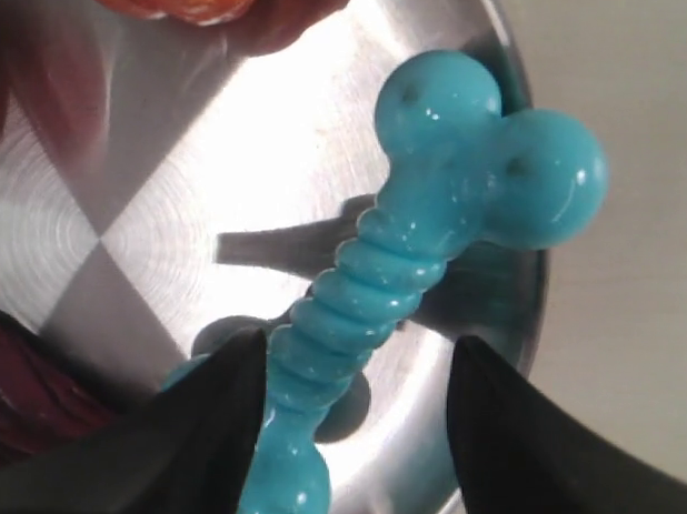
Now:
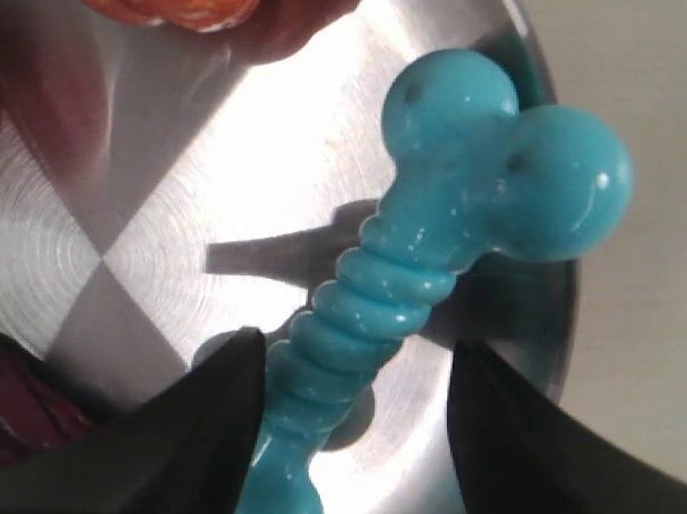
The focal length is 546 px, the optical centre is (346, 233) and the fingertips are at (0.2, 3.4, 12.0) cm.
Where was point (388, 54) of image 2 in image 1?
[376, 48]
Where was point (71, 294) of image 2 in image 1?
[69, 272]
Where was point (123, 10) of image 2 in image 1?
[129, 4]
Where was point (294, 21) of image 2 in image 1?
[288, 16]
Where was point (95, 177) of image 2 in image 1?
[94, 160]
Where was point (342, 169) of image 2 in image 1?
[331, 154]
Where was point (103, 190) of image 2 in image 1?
[102, 173]
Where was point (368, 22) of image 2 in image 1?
[357, 18]
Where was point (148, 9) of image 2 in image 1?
[152, 3]
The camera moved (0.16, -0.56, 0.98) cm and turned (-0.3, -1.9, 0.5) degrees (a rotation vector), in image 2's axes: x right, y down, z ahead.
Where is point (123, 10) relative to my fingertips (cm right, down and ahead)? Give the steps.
In image 1: (129, 4)
Lens distortion: small
With the camera's turn undone = (129, 4) rotated by (0.3, 1.9, -0.5) degrees = (147, 5)
Shift in x = 147 − 123 = 24 px
Pixels from centre = 147 − 346 = -199 px
Depth = (focal length × move right − pixels from centre × move ahead) ÷ shift = (546 × 0.16 − (-199) × 0.98) ÷ 24 = (87.36 − (-195.02)) ÷ 24 = 282.38 ÷ 24 = 11.8 cm
Right of the camera = (x − centre x) × depth ÷ focal length = (123 − 346) × 11.8 ÷ 546 = -4.8 cm
Down from the camera = (y − centre y) × depth ÷ focal length = (10 − 233) × 11.8 ÷ 546 = -4.8 cm
Offset = (right, down, depth) − fingertips = (-4.8, -4.8, 11.8) − (0.2, 3.4, 12.0) = (-5.0, -8.2, -0.2) cm
Between the fingers? no
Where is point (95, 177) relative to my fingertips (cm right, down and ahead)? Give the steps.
In image 1: (94, 160)
Lens distortion: small
With the camera's turn undone = (94, 160) rotated by (0.3, 1.9, -0.5) degrees = (115, 160)
Shift in x = 115 − 95 = 20 px
Pixels from centre = 115 − 346 = -231 px
Depth = (focal length × move right − pixels from centre × move ahead) ÷ shift = (546 × 0.16 − (-231) × 0.98) ÷ 20 = (87.36 − (-226.38)) ÷ 20 = 313.74 ÷ 20 = 15.7 cm
Right of the camera = (x − centre x) × depth ÷ focal length = (95 − 346) × 15.7 ÷ 546 = -7.2 cm
Down from the camera = (y − centre y) × depth ÷ focal length = (177 − 233) × 15.7 ÷ 546 = -1.6 cm
Offset = (right, down, depth) − fingertips = (-7.2, -1.6, 15.7) − (0.2, 3.4, 12.0) = (-7.4, -5.0, 3.7) cm
Between the fingers? no
